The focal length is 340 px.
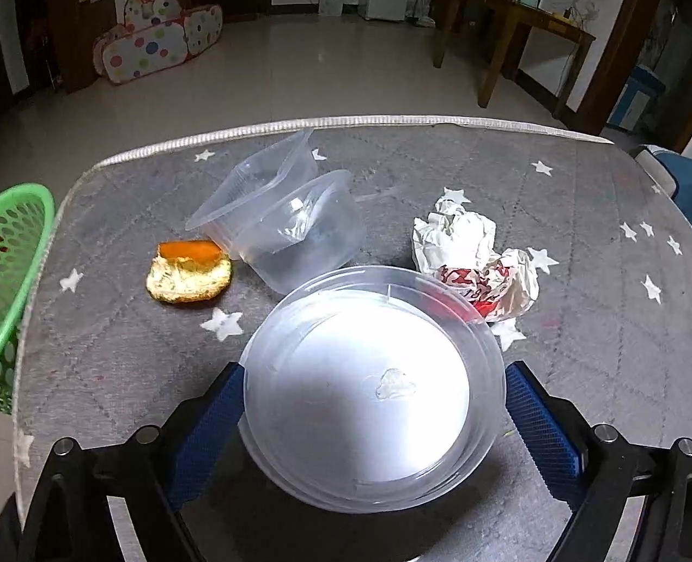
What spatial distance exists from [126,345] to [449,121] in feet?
1.086

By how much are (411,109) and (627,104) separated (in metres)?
2.264

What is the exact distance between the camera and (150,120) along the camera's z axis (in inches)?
60.66

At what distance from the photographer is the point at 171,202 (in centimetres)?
20.8

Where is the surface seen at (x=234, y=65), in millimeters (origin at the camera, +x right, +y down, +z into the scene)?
(-867, -1583, 2021)

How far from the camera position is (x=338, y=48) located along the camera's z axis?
7.671ft

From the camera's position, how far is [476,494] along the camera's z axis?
12.0 cm

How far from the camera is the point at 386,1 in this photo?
3.000 m

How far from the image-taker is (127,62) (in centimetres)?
178.8

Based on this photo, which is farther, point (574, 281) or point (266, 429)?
point (574, 281)

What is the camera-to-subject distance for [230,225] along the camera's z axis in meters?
0.141

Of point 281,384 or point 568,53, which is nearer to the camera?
point 281,384

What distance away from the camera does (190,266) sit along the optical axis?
157 millimetres

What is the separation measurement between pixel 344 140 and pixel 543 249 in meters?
0.179

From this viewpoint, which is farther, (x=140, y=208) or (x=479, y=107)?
(x=479, y=107)

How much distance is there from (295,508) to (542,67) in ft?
10.179

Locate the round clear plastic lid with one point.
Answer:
(372,393)

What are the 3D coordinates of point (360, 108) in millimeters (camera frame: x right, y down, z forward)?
(69, -944, 1669)
